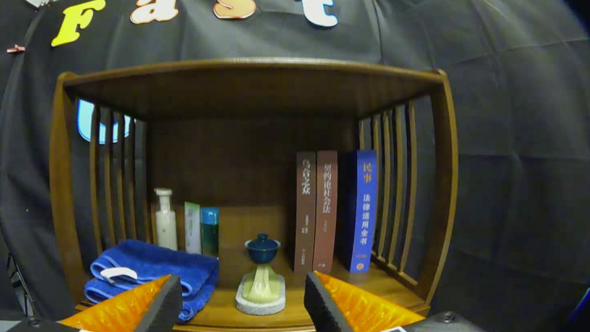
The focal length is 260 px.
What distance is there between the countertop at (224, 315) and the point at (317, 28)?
49 inches
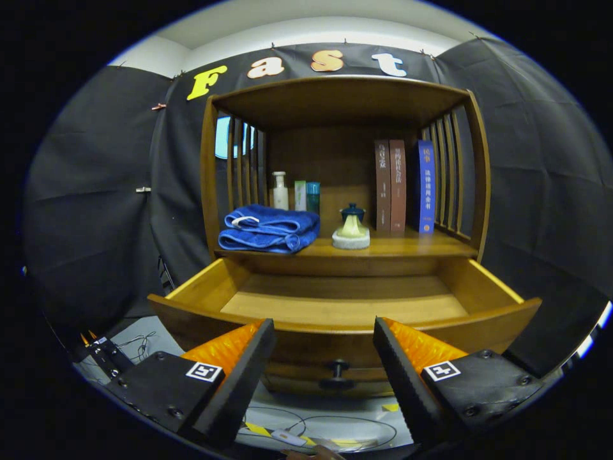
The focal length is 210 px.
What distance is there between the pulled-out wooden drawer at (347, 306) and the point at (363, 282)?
4 inches
